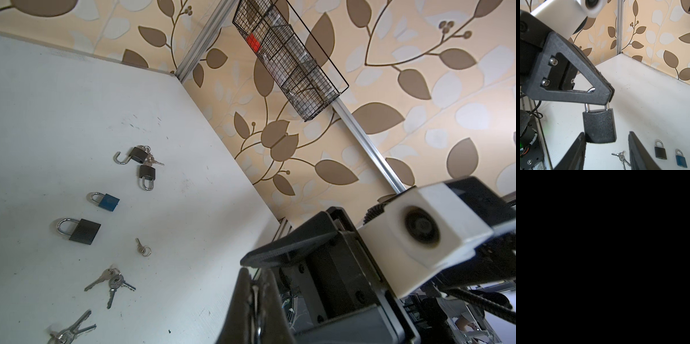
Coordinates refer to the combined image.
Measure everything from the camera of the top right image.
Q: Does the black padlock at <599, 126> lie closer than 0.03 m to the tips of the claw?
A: Yes.
